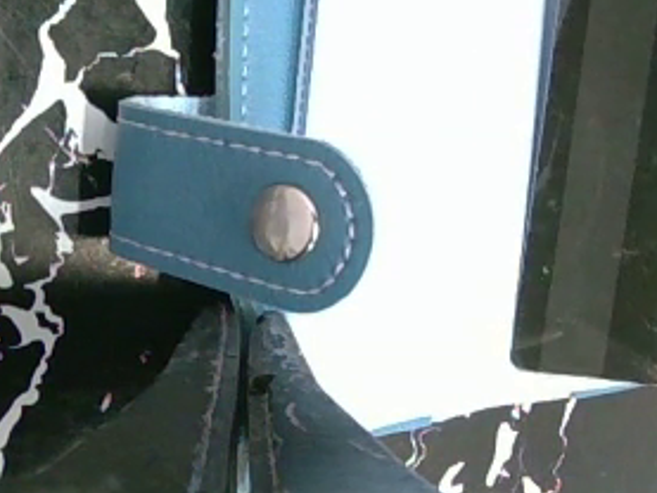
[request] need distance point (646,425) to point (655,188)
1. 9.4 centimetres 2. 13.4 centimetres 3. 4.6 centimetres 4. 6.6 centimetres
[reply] 1.
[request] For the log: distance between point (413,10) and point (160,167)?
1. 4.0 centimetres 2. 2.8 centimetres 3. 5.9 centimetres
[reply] 3.
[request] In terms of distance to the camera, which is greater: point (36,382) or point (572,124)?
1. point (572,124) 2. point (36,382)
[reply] 1.
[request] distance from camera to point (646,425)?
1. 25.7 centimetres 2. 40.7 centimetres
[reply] 1.
